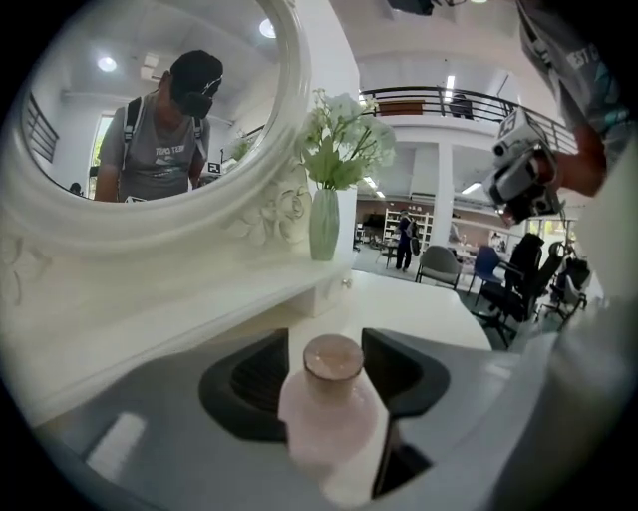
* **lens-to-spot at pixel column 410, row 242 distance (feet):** 10.7
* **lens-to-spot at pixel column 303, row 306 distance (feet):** 0.8
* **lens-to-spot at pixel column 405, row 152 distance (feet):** 7.5
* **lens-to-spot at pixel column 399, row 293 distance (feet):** 1.1
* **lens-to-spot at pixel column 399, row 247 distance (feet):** 11.3
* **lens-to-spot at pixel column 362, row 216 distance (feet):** 15.1
